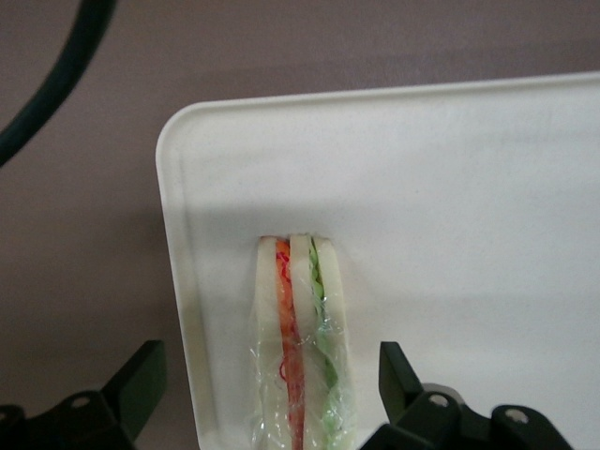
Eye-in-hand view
Q: Find the distance between point (371, 121) and the camera. Give it in m. Tell me briefly.
A: About 0.217 m.
Q: Please report the distance between the lens and point (282, 303). Give it in m. Answer in a sentence.
A: It's 0.208 m away.
Q: Locate a sandwich with one point.
A: (298, 337)
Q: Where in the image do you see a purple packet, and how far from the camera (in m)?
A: I can't see the purple packet here.
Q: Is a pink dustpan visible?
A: No.
Q: Find the distance between the cream tray at (450, 187) and the camera. Give it in m. Tell me briefly.
A: 0.222 m or so.
